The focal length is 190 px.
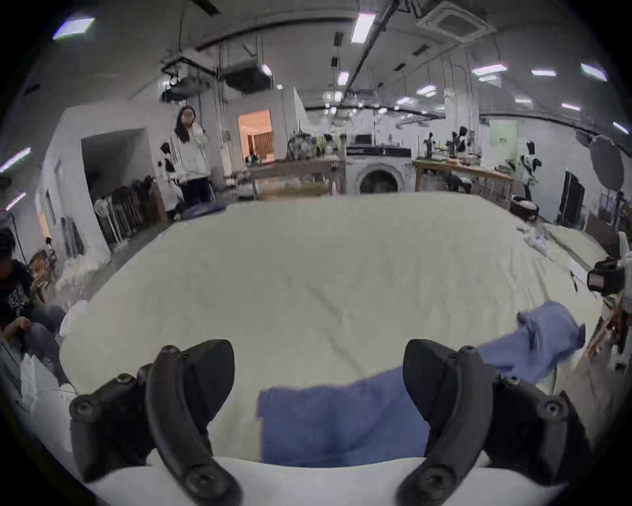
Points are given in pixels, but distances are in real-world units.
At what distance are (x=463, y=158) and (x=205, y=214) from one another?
16.032ft

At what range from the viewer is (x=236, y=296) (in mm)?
377

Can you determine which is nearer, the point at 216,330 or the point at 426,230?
the point at 216,330

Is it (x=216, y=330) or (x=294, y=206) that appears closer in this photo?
(x=216, y=330)

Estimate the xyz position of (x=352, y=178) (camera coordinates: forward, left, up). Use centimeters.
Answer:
(144.4, -29.3, 61.8)

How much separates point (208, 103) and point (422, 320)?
6.900 m

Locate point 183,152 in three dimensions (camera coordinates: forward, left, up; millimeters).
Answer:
(1453, 1380, 1050)

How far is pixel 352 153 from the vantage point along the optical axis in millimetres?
1334

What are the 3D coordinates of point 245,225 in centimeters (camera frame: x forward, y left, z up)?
(71.2, 28.2, 11.2)

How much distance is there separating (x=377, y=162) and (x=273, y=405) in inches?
62.73

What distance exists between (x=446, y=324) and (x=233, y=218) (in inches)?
34.18

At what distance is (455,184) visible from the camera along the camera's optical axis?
3286 mm

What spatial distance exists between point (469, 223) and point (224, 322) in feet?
2.999

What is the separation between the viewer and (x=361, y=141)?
7038 mm

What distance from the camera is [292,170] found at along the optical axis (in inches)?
59.42

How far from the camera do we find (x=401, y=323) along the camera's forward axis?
29.4 cm

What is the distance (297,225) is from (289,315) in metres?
0.403

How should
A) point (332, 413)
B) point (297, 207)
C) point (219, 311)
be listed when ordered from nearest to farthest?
point (332, 413), point (219, 311), point (297, 207)

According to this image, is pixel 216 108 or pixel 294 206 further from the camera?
pixel 216 108

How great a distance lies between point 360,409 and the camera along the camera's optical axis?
0.186m

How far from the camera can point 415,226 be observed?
0.607m

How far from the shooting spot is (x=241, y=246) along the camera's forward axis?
56.0 centimetres

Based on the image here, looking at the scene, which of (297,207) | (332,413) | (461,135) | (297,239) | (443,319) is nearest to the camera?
(332,413)
